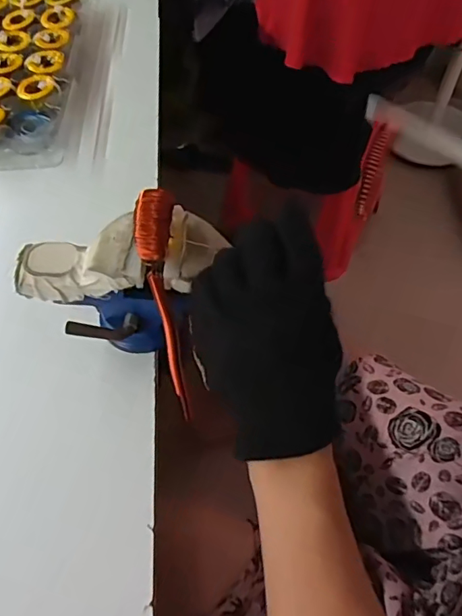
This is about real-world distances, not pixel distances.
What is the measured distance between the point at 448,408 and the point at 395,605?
21.0 cm

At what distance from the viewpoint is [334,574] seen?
0.862ft

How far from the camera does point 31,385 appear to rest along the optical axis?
18.28 inches

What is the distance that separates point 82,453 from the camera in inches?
17.95

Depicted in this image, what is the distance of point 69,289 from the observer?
0.331 metres

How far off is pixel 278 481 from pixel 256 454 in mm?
18

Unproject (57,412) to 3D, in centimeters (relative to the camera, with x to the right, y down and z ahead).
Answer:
(-16.7, 10.0, 46.6)

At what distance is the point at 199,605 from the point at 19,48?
1.880ft

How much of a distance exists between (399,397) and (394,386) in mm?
14

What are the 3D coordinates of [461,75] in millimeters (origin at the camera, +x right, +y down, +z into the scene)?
(707, -722, 1640)

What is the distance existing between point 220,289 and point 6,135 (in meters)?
0.331

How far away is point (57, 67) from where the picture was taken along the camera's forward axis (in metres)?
0.522

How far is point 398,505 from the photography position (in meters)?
0.534

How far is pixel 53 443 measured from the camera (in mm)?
446

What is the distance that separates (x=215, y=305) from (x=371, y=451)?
1.148ft

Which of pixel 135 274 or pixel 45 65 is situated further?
pixel 45 65

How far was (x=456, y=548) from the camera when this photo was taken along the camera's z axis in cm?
48.2

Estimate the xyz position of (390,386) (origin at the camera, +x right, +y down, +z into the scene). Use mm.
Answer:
(171, 87, 568)

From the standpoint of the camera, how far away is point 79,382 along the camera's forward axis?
494mm
